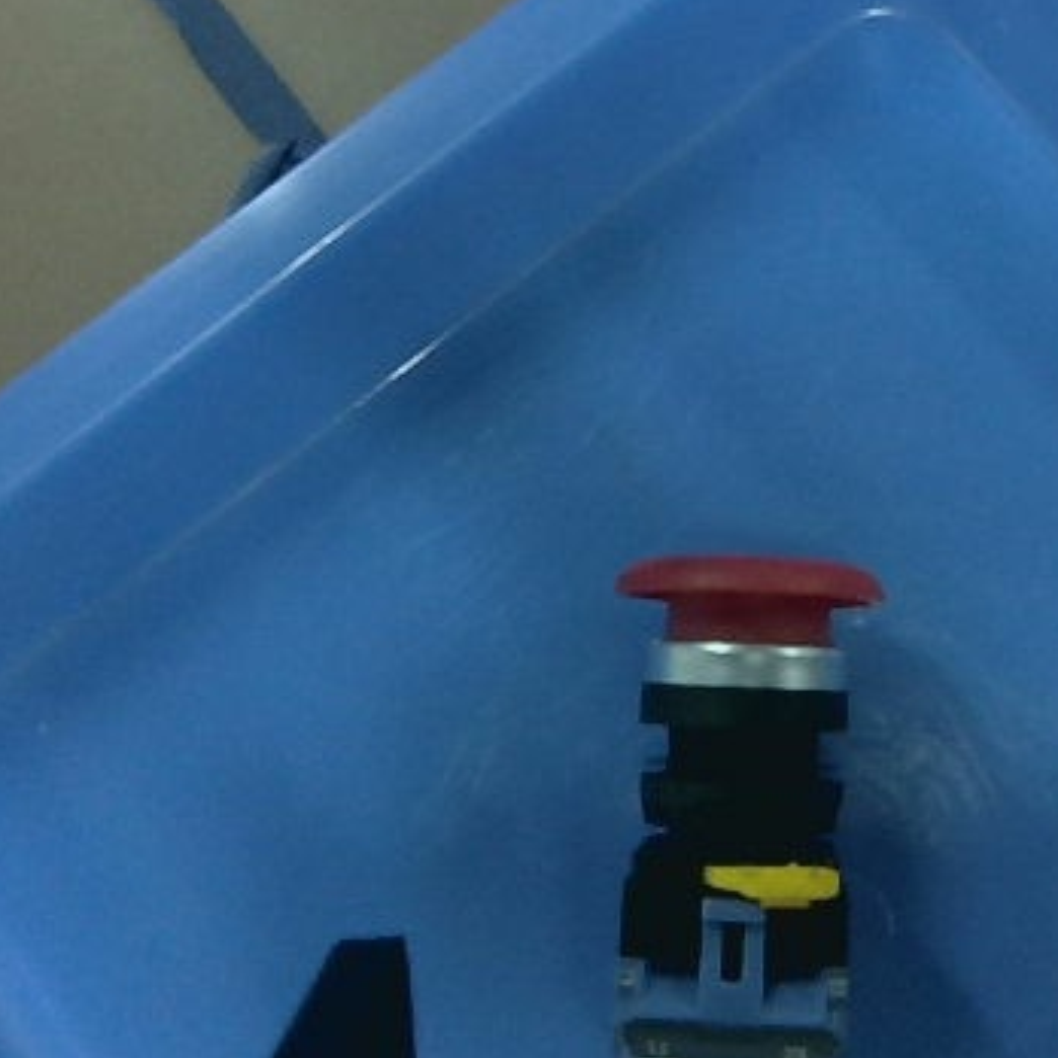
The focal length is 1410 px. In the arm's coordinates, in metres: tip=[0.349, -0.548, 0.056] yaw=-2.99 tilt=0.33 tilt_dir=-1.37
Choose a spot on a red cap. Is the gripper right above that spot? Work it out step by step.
Red cap: at (728, 597)
Going straight down, the gripper lands at: (822, 941)
Gap right in the picture ≈ -0.011 m
Gap up in the picture ≈ 0.044 m
Picture right, in the arm's axes = (cos(yaw), sin(yaw)) = (cos(-2.99), sin(-2.99)) = (-0.989, -0.151)
Picture up, in the arm's axes = (-sin(yaw), cos(yaw)) = (0.151, -0.989)
Move = gap right × picture right + gap up × picture up = -0.011 × (-0.989, -0.151) + 0.044 × (0.151, -0.989) = (0.018, -0.042) m
New position = tip + move = (0.349, -0.548) + (0.018, -0.042) = (0.367, -0.590) m
Distance to move = √(0.018² + (-0.042)²) = 0.046 m
Lined up (within 0.02 m)? 0.046 ≥ 0.02, so no
